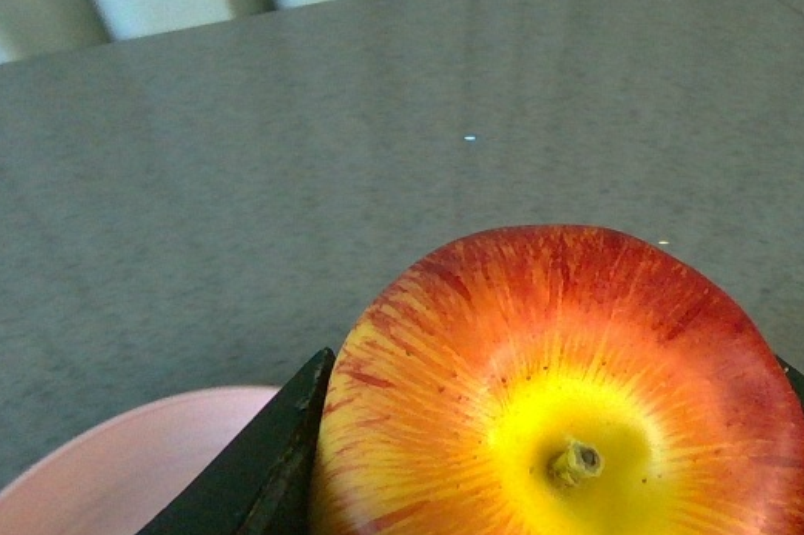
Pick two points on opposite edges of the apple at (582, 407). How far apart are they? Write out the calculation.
Real size ≈ 5.8 cm
Edges: (326, 407), (800, 407)
Size in the image = 800 - 326 = 474 px
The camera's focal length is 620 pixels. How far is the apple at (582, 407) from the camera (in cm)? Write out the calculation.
Depth = focal length × real size / size in the image = 620 × 5.8 / 474 = 7.6 cm
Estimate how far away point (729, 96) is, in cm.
46.6
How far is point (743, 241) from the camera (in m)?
0.36
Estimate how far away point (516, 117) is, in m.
0.43
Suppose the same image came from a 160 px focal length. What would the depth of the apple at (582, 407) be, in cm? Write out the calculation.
Depth = focal length × real size / size in the image = 160 × 5.8 / 474 = 2.0 cm
